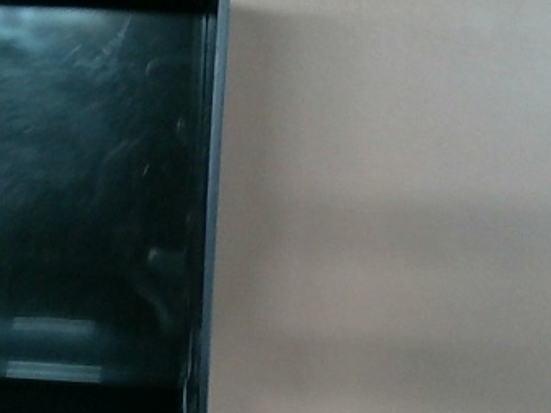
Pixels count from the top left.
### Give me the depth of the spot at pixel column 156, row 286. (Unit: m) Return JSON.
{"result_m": 0.354}

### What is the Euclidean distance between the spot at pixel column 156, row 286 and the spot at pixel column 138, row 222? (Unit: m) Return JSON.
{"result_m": 0.038}

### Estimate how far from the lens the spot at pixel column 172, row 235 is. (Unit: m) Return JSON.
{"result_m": 0.349}

